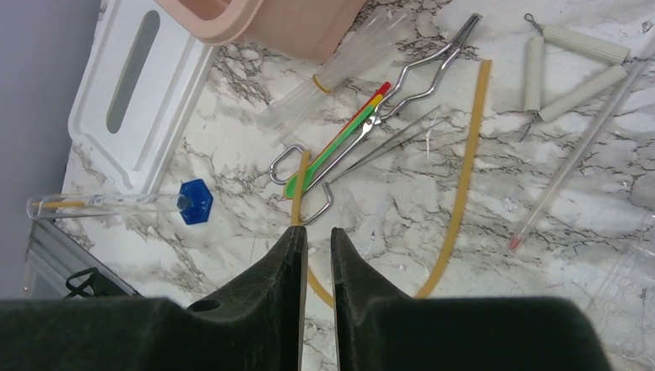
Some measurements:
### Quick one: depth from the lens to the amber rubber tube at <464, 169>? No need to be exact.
29 centimeters.

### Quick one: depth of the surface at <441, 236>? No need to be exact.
30 centimeters.

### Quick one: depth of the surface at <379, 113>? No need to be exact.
33 centimeters.

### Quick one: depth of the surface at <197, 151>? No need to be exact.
44 centimeters.

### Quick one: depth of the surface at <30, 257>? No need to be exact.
63 centimeters.

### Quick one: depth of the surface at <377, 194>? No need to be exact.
33 centimeters.

